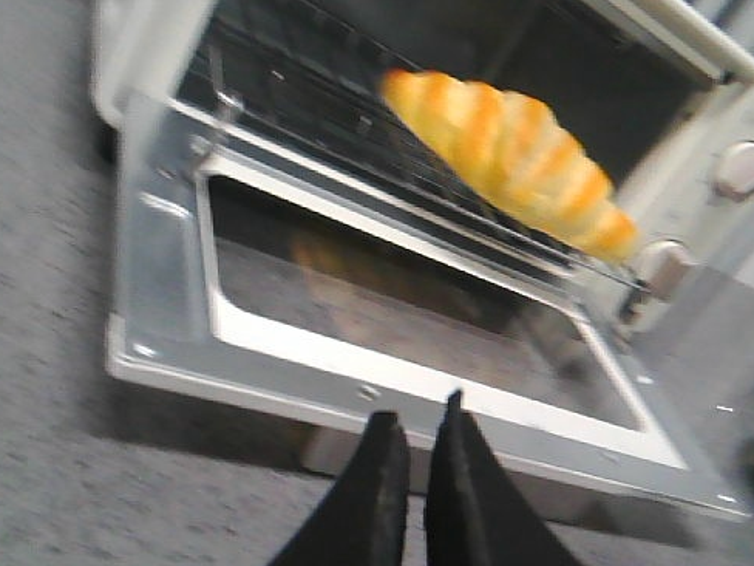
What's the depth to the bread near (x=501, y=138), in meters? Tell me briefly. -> The bread near (x=501, y=138) lies at roughly 0.355 meters from the camera.
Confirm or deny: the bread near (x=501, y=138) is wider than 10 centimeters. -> No.
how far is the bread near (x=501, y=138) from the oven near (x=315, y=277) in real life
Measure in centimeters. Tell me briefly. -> Between the oven near (x=315, y=277) and the bread near (x=501, y=138), the distance is 11.1 centimeters.
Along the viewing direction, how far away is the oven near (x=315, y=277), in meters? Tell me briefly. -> The distance between the lens and the oven near (x=315, y=277) is 0.370 meters.
